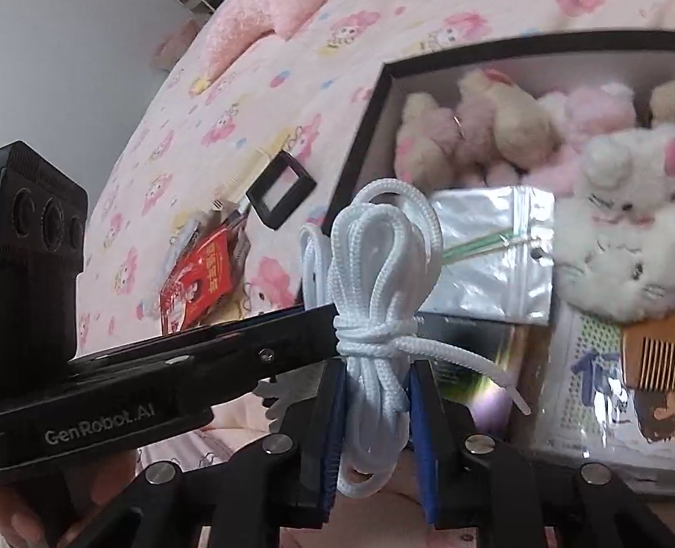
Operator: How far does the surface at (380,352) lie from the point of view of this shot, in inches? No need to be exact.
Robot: The surface at (380,352) sits about 5 in away.
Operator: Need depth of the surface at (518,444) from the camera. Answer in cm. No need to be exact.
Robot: Roughly 17 cm from the viewpoint.
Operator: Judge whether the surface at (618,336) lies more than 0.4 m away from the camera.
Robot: no
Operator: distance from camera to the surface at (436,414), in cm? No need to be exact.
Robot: Roughly 9 cm from the viewpoint.
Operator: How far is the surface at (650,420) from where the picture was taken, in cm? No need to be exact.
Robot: The camera is 13 cm from the surface at (650,420).
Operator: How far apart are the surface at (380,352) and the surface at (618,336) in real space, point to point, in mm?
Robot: About 136 mm apart.
